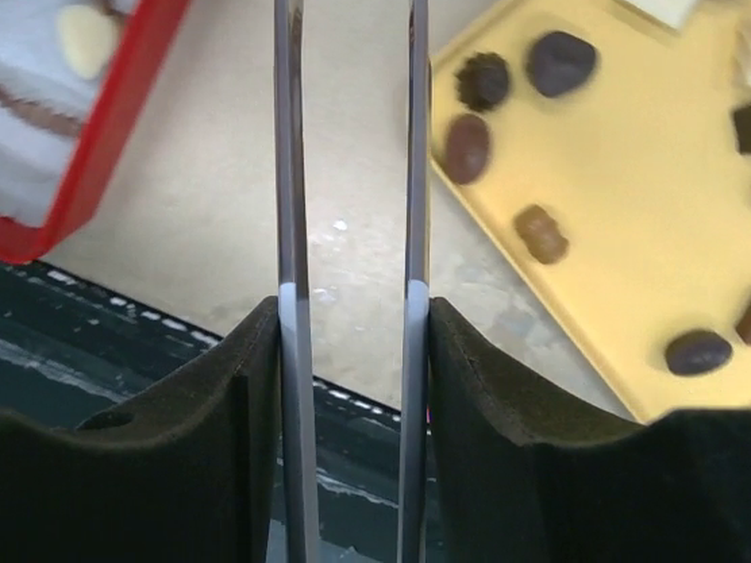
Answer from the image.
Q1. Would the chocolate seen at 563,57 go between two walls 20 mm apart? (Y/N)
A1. N.

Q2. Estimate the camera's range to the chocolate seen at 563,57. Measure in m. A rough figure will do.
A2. 0.28 m.

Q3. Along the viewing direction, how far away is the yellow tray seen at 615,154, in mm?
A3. 319 mm.

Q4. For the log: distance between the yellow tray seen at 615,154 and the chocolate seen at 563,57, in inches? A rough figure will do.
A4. 3 in.

